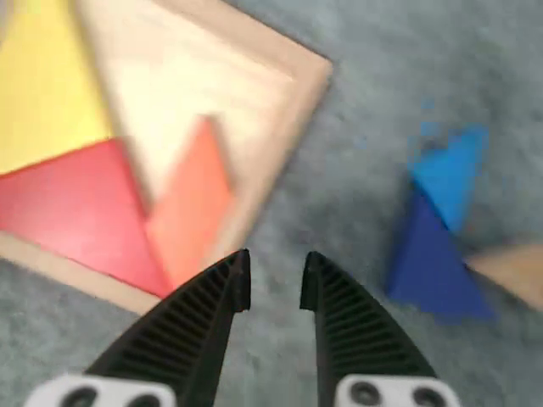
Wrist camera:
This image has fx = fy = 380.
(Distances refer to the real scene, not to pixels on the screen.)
Prompt: What is the direct line distance between the point at (391, 175) and the point at (320, 277)?
Response: About 7.0 cm.

Prompt: What is the direct line distance between the tray at (310, 71) and the point at (29, 126)?
Response: About 10.7 cm.

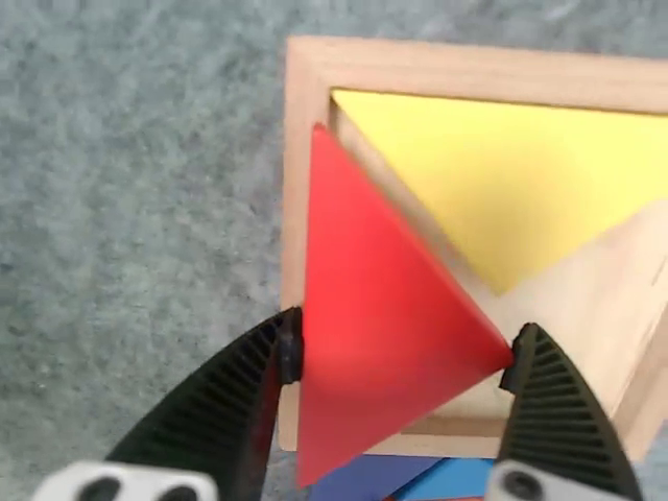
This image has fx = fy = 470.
Prompt: What is the direct line distance between the point at (61, 150) and the square wooden tray at (304, 125)?
Response: About 6.2 cm.

Prompt: What is the direct line distance between the point at (642, 377) and the yellow triangle at (501, 177)?
Response: About 9.7 cm.

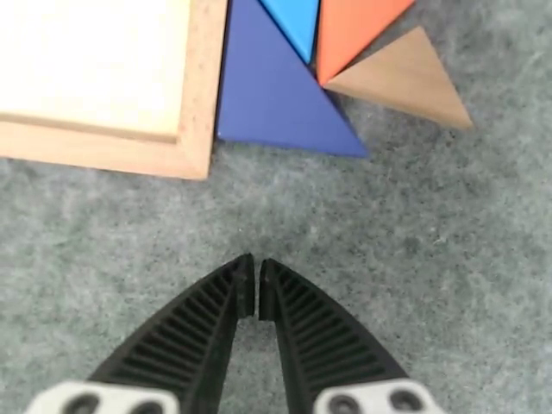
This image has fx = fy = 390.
Prompt: What is the direct line distance between the dark blue triangle at (272, 98) and the tan triangle at (405, 82)?
Response: About 4.2 cm.

Prompt: What is the direct line distance between the point at (128, 310) and the point at (144, 288)?
Response: About 0.9 cm.

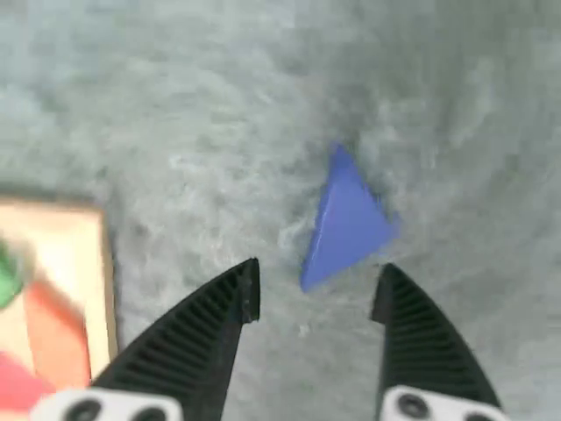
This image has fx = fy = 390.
Prompt: What is the direct line distance between the loose blue triangle at (349, 219) and the point at (429, 160)?
Response: About 4.0 cm.

Prompt: What is the direct line distance between the point at (467, 331) and the point at (469, 245)?
Response: About 4.4 cm.

